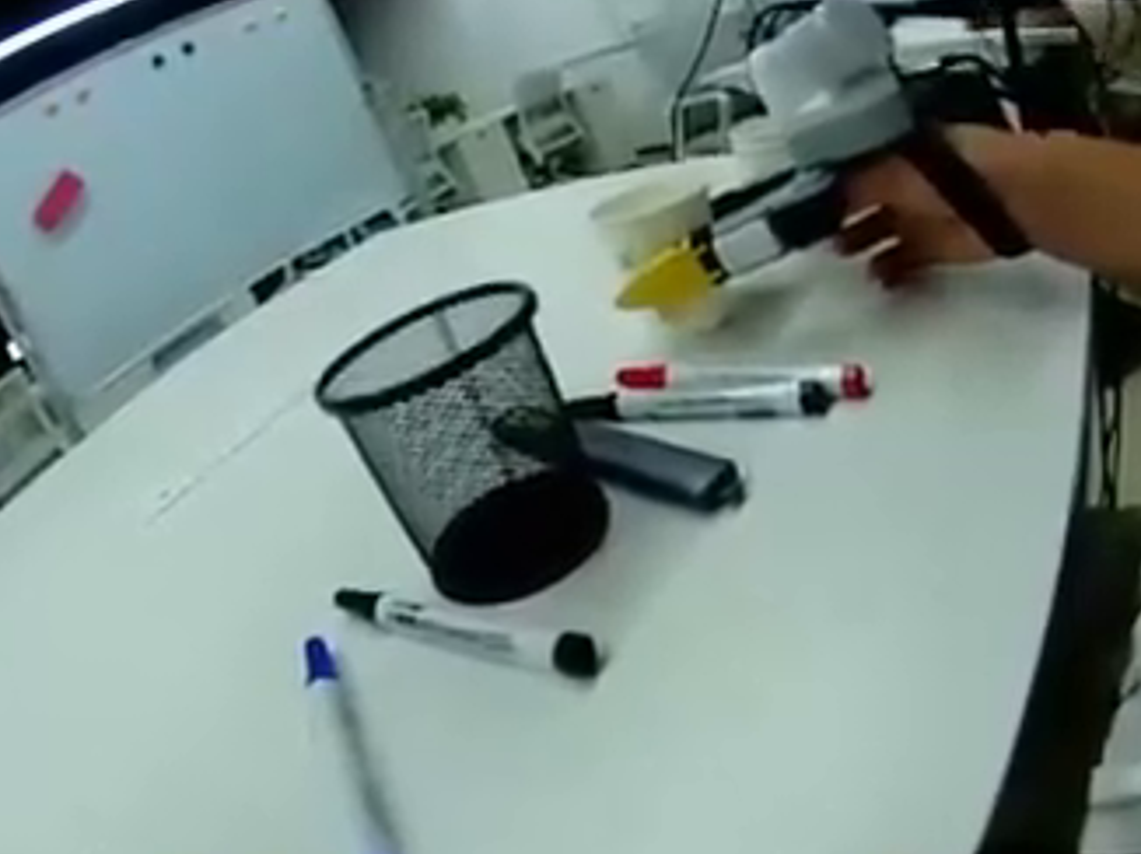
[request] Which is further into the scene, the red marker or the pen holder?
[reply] The red marker.
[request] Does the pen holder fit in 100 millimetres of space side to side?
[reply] Yep.
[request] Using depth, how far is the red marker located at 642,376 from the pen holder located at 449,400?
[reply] 162 millimetres.
